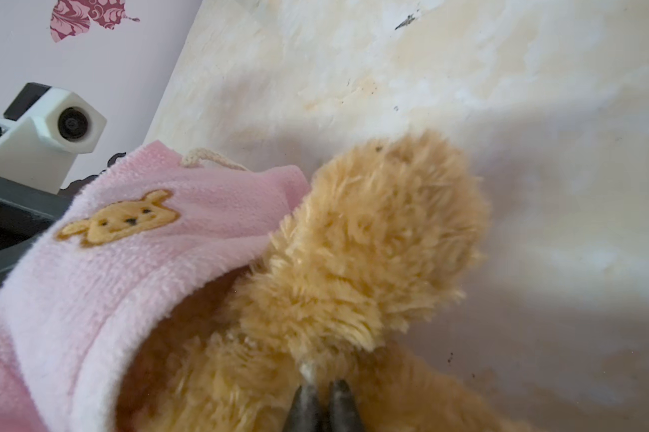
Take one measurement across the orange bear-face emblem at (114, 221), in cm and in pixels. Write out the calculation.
Real size ≈ 3.5 cm
Edge pixels: (57, 240), (165, 206)
Size in the image = √((165 − 57)² + (240 − 206)²) = 113 px
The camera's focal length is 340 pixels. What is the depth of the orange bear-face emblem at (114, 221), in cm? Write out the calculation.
Depth = focal length × real size / size in the image = 340 × 3.5 / 113 = 10.5 cm
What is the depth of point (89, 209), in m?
0.11
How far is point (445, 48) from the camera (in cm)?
18.0
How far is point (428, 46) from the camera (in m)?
0.19
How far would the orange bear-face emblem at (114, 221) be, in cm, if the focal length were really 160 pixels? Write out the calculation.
Depth = focal length × real size / size in the image = 160 × 3.5 / 113 = 5.0 cm
